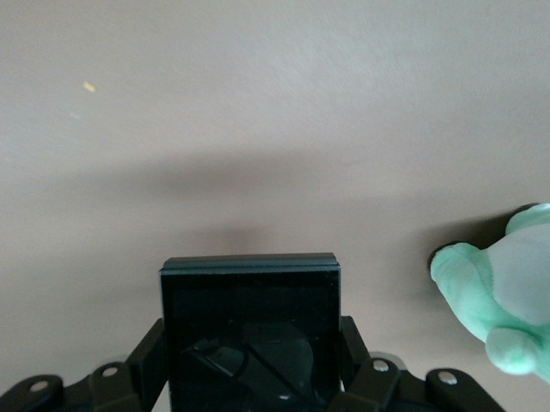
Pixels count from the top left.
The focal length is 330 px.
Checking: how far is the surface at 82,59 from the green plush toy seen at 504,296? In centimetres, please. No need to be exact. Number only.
30
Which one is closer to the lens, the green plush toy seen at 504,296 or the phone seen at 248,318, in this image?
phone
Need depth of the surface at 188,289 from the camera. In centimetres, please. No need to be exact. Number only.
14
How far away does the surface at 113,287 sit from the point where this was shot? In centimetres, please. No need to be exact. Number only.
26
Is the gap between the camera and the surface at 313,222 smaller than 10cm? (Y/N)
N
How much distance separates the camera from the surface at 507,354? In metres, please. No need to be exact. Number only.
0.17
